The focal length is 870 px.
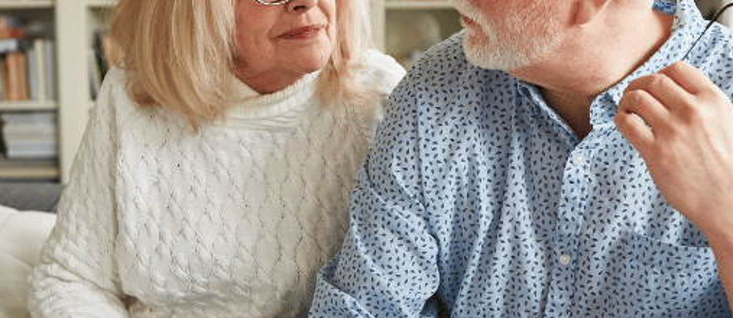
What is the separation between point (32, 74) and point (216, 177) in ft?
7.35

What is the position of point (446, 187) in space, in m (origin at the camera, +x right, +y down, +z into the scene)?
(0.10, 0.03, 1.06)

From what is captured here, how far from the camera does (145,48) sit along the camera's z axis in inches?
48.2

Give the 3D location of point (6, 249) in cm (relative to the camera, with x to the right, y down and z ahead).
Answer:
(-65, 16, 157)

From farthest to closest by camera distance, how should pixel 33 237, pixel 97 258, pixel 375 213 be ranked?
1. pixel 33 237
2. pixel 97 258
3. pixel 375 213

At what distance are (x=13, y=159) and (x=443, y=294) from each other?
2.54 meters

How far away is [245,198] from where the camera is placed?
1.22 meters

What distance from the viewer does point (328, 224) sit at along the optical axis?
1.22 metres

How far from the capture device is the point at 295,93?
1230 millimetres

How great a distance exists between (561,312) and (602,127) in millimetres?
219

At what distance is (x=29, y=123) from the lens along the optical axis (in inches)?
126

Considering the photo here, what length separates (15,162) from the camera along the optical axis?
10.6 ft

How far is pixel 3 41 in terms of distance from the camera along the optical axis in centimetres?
317

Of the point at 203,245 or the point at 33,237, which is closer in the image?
the point at 203,245

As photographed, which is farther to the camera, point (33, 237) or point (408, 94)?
point (33, 237)

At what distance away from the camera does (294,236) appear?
1.21 m

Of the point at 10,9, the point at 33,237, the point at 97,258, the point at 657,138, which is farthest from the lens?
the point at 10,9

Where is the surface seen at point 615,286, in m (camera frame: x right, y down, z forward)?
(0.28, 0.14, 1.00)

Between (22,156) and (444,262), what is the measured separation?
8.34 ft

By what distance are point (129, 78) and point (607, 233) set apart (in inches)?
28.1

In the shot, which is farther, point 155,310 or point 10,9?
point 10,9

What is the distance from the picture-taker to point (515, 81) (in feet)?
3.53

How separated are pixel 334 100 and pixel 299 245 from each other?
0.69ft
